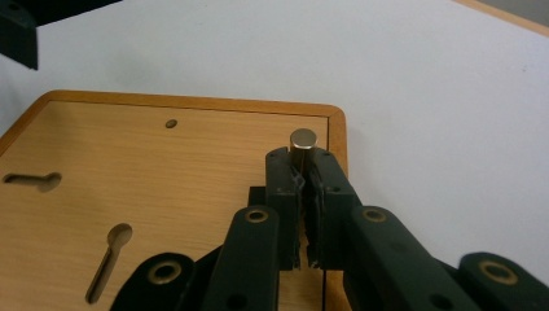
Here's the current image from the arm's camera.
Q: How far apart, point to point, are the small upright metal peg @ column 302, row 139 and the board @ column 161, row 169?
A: 2.8 inches
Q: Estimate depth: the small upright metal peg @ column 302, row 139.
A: 3.5 inches
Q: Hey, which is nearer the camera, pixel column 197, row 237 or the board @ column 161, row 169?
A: Pixel column 197, row 237
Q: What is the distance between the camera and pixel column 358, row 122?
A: 6.7 inches
